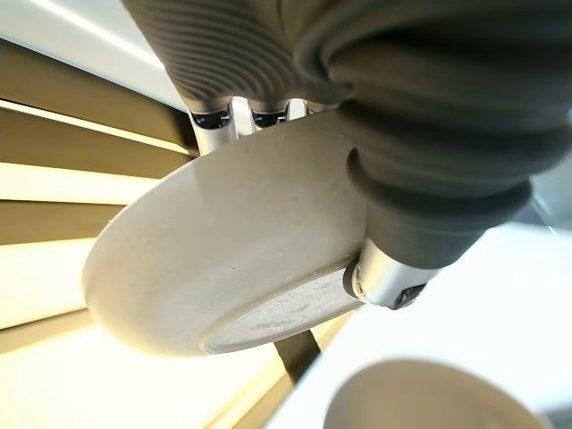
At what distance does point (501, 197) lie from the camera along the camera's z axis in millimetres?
63

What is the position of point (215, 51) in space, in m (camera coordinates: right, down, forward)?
(-0.021, -0.050, 0.078)

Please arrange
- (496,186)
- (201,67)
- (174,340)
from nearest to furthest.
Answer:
(496,186), (201,67), (174,340)

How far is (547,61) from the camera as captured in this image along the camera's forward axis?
0.041 m

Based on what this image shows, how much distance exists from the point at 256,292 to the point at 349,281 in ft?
0.129

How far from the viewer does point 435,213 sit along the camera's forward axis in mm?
62

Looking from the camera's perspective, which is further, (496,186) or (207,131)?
(207,131)

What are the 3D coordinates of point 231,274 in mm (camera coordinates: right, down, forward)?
(-23, 17, 105)

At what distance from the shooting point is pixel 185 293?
0.106m

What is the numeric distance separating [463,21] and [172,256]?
0.328ft

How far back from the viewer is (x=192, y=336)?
0.127 meters

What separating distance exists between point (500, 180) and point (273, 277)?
74 mm

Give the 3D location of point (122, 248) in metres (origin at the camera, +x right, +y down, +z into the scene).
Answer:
(-0.062, 0.006, 0.103)

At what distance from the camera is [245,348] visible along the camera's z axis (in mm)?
223

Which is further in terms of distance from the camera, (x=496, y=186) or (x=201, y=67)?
(x=201, y=67)

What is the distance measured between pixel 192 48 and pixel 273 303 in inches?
4.31

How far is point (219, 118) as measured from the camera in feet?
0.414

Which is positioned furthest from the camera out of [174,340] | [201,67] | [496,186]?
[174,340]

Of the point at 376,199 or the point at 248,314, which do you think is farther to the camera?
the point at 248,314

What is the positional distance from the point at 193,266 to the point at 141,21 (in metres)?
0.074

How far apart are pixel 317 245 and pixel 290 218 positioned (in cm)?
1.4

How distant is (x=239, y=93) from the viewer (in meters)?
0.102

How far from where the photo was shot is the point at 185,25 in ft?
0.230
